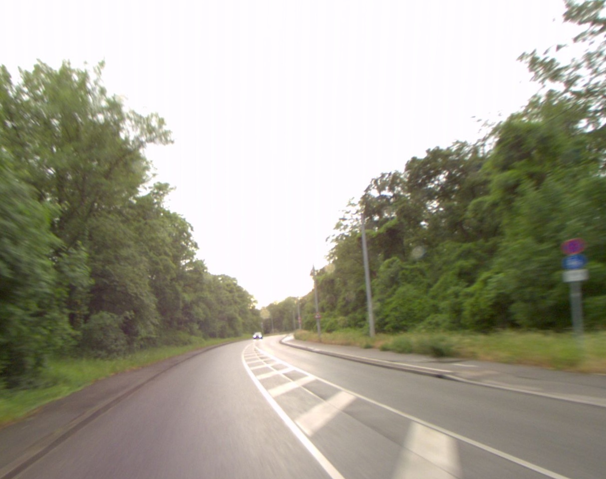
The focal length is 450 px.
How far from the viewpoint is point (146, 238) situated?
28603mm

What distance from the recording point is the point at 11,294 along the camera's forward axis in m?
9.60

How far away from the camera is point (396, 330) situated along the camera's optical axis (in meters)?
33.6

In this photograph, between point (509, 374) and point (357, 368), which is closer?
point (509, 374)

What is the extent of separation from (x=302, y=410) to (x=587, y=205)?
16.1m

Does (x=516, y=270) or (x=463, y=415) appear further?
(x=516, y=270)

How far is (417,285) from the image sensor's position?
38111 millimetres

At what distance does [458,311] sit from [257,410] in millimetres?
22668

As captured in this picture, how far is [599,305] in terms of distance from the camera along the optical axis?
707 inches

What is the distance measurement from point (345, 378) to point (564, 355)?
238 inches

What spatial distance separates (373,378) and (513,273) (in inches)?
321

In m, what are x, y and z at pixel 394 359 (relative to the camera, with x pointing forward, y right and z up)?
(21.11, 3.93, -5.43)

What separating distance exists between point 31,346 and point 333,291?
59676 millimetres

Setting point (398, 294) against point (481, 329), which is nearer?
point (481, 329)

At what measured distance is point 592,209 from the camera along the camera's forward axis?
65.0ft

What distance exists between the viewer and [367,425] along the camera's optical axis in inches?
308

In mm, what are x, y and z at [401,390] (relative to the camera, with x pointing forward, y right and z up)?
(12241, 2509, -3973)

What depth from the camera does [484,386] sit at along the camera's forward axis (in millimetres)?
12385

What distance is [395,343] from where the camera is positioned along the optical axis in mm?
25288

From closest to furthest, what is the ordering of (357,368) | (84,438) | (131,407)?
(84,438) < (131,407) < (357,368)

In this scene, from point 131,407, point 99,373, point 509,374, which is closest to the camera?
point 131,407

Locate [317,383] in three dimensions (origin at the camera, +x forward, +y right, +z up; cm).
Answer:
(1395, 42, -444)

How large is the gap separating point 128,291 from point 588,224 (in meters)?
20.2
